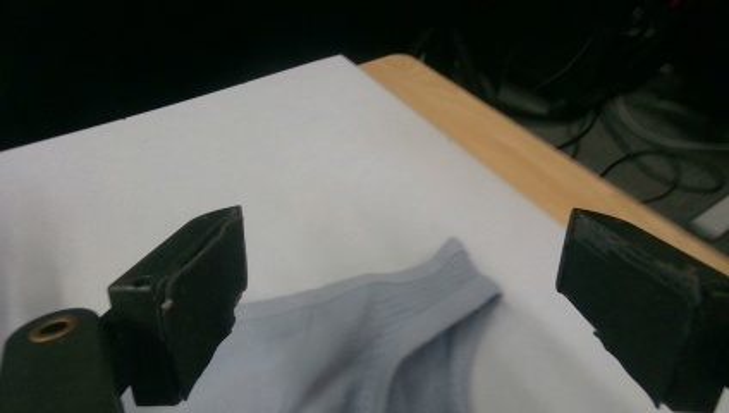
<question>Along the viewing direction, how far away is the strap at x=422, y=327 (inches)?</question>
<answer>That's 7.5in.</answer>
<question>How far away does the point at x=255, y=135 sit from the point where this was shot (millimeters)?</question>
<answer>About 352mm.</answer>
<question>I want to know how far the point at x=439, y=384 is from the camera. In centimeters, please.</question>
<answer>Looks like 18.8cm.</answer>
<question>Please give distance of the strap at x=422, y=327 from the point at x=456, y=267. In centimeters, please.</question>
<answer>Around 4.9cm.</answer>
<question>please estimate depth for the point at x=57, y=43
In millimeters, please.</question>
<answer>The point at x=57, y=43 sits about 447mm away.</answer>
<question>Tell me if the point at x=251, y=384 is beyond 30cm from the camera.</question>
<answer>no</answer>
